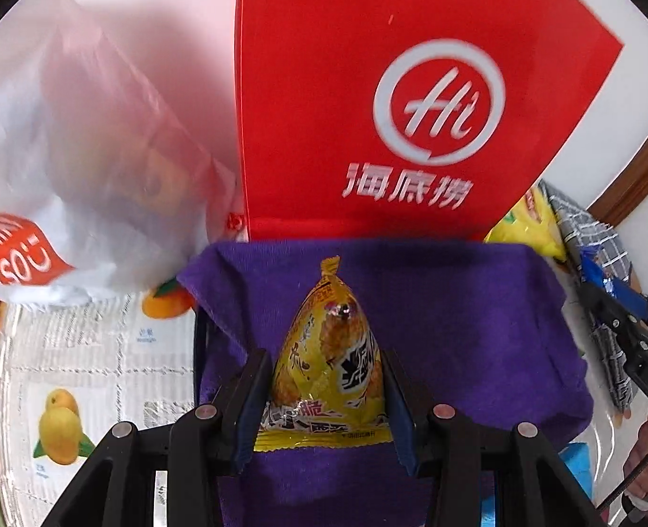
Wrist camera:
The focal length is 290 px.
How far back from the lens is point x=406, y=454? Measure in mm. about 67 mm
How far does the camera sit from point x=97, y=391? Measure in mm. about 155 mm
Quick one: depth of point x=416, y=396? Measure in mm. about 81 mm
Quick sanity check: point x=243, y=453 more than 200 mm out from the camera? no
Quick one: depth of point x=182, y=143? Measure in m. about 0.172 m
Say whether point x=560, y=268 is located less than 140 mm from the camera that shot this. no
